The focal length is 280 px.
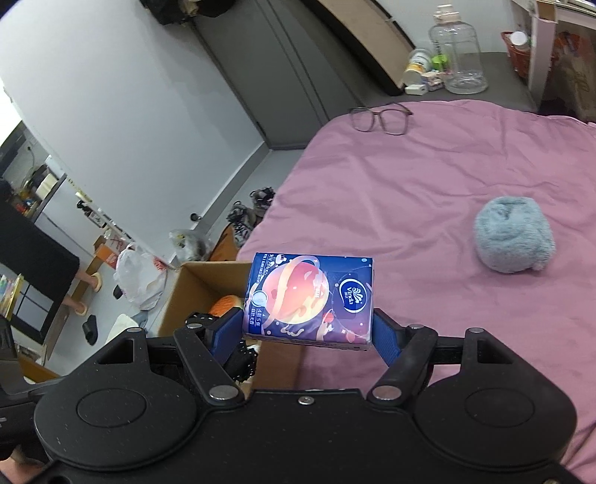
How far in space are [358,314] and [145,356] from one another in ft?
0.293

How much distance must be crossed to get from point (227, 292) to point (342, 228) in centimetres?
19.0

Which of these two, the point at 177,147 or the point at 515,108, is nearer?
the point at 515,108

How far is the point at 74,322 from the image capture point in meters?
1.582

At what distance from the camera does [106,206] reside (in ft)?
3.262

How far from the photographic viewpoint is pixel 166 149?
45.85 inches

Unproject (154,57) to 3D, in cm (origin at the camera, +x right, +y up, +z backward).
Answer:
(-72.5, 90.2, -95.9)

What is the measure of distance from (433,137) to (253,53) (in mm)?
1107

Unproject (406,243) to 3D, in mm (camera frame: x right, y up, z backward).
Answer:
(127, 2, -333)

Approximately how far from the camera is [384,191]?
15.65 inches

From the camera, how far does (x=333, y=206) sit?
0.429 m

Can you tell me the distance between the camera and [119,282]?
1133 mm

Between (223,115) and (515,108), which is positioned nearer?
(515,108)

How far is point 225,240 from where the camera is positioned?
129.5 centimetres

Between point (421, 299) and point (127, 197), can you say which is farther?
point (127, 197)

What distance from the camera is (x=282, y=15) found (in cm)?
85.2

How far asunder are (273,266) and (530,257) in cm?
24.3

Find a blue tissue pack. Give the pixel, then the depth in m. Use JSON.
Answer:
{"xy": [309, 298], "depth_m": 0.130}
